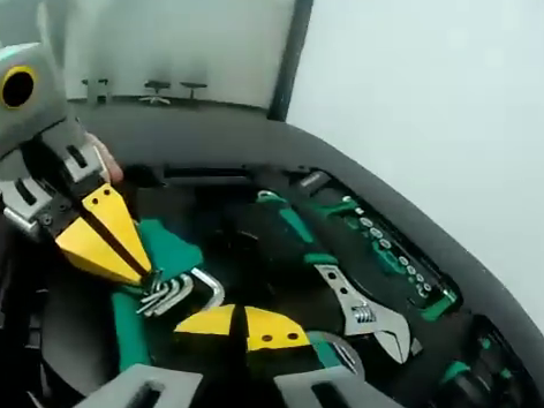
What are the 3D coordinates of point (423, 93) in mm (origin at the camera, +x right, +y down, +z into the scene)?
(341, -232, 422)

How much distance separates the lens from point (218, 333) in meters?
0.079

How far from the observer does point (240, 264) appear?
161 millimetres

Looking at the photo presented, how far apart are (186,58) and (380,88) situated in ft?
1.888

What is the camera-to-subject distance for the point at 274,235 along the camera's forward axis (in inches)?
7.79

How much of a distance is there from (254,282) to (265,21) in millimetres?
841

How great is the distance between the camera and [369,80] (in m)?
0.541

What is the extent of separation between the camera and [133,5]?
0.445 metres

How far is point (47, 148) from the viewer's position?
0.106m

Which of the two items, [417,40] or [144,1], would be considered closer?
[417,40]

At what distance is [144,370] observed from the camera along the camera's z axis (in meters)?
0.052

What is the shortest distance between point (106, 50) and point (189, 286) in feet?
2.493

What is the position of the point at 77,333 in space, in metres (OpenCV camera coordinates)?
(-0.094, 0.068, 0.081)

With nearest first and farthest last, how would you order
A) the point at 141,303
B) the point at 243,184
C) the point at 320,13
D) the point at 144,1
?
1. the point at 141,303
2. the point at 243,184
3. the point at 144,1
4. the point at 320,13

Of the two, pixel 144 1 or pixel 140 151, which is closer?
pixel 140 151

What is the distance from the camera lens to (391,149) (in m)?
0.521

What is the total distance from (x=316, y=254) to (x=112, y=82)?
29.90 inches

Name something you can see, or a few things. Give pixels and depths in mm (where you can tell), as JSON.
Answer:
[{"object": "open toolbox", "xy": [522, 311]}, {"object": "adjustable wrench", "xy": [368, 311], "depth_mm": 149}]
